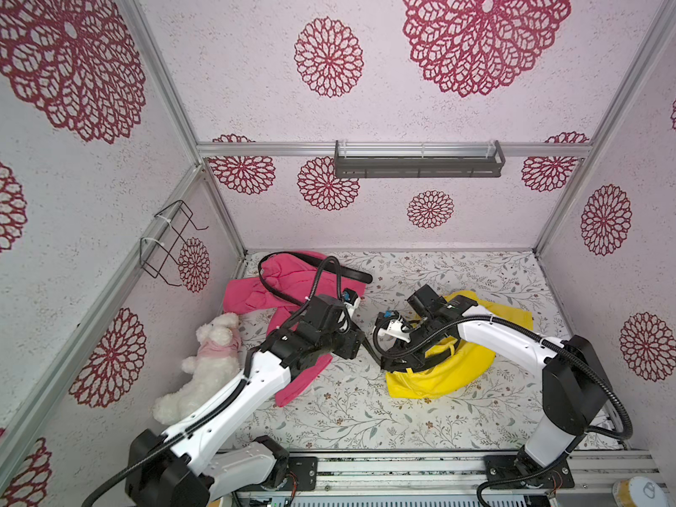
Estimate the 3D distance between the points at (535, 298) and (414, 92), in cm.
76.4
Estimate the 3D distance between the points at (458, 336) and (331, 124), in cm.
68.8
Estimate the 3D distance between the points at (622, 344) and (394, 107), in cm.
91.4
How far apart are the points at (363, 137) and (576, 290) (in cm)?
87.1
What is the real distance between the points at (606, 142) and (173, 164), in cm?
123.7
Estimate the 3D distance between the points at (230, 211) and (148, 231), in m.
0.39
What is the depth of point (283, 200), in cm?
109.9
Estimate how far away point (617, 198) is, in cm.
88.8
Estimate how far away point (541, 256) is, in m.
1.27
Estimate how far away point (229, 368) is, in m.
0.84
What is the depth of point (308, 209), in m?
1.13
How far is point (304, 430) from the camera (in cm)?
81.9
